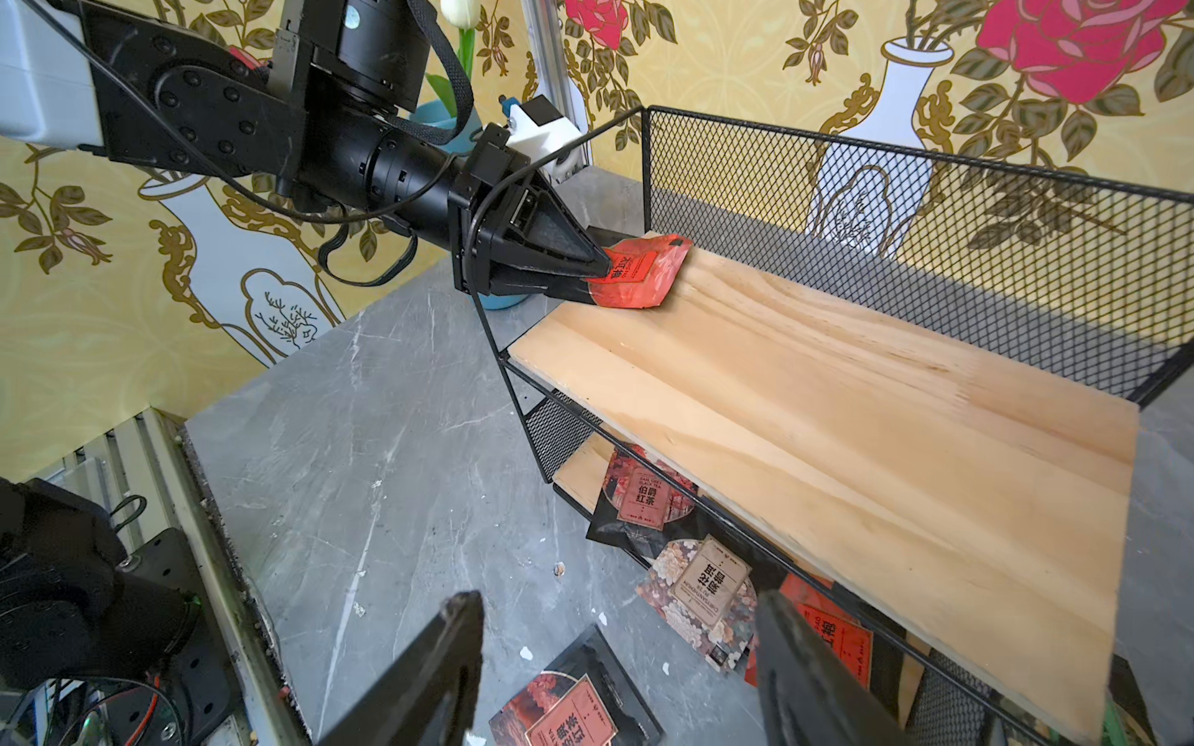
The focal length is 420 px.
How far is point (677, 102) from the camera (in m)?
0.631
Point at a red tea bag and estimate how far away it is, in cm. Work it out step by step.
Pixel: (648, 260)
Endpoints: (637, 238), (645, 307)
Size in pixels = √((645 - 637)² + (307 - 238)²) = 69 px
Actual size ≈ 4.6 cm
Distance from the camera = focal length × actual size / size in pixels = 420 × 4.6 / 69 = 28.0 cm
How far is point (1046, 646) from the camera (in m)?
0.145
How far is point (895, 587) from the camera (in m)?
0.163
